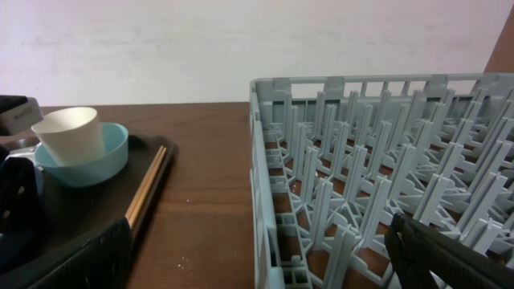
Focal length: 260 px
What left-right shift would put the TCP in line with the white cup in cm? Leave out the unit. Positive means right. -23.0
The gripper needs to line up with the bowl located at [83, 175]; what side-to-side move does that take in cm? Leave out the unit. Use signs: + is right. -22.9
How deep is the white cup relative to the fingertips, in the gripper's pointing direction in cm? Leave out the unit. 22.2
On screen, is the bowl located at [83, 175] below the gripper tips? no
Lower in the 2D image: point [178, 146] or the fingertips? the fingertips
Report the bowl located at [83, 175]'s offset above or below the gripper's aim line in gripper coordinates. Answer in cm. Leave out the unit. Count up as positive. -11.0
